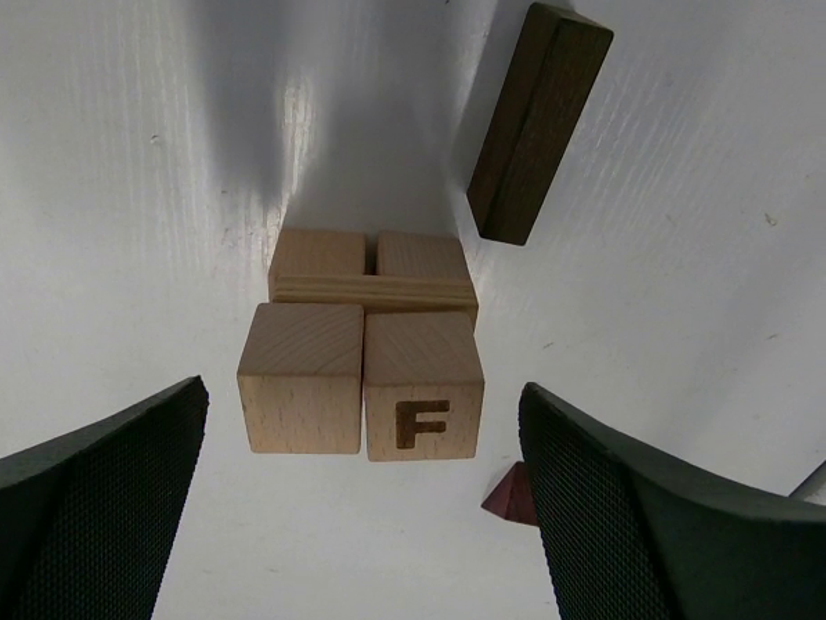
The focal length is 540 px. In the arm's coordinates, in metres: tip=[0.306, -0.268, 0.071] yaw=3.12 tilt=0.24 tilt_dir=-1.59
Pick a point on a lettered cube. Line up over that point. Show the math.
Lettered cube: at (421, 406)
Going straight down, the gripper lands at: (359, 388)
Offset right in the image ≈ 0.016 m
Offset up in the image ≈ 0.005 m, after correcting for the viewing angle (in raw pixels, the point is below the landing spot)
Image right, in the arm's axes = (cos(yaw), sin(yaw)) = (cos(3.12), sin(3.12)) = (-1.000, 0.022)
Image up, in the arm's axes = (-sin(yaw), cos(yaw)) = (-0.022, -1.000)
Move = offset right · image right + offset up · image up = 0.016 · (-1.000, 0.022) + 0.005 · (-0.022, -1.000) = (-0.016, -0.005) m
Goal = tip + move = (0.306, -0.268) + (-0.016, -0.005) = (0.290, -0.273) m
Distance to move = √((-0.016)² + (-0.005)²) = 0.017 m
Lined up already (within 0.02 m)? 0.017 < 0.02, so yes
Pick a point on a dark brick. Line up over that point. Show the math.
Dark brick: at (536, 121)
Going straight down, the gripper lands at: (359, 388)
Offset right in the image ≈ 0.045 m
Offset up in the image ≈ 0.063 m
Image right, in the arm's axes = (cos(yaw), sin(yaw)) = (cos(3.12), sin(3.12)) = (-1.000, 0.022)
Image up, in the arm's axes = (-sin(yaw), cos(yaw)) = (-0.022, -1.000)
Move = offset right · image right + offset up · image up = 0.045 · (-1.000, 0.022) + 0.063 · (-0.022, -1.000) = (-0.046, -0.062) m
Goal = tip + move = (0.306, -0.268) + (-0.046, -0.062) = (0.260, -0.330) m
Distance to move = √((-0.046)² + (-0.062)²) = 0.077 m
Lined up already (within 0.02 m)? 0.077 ≥ 0.02, so no
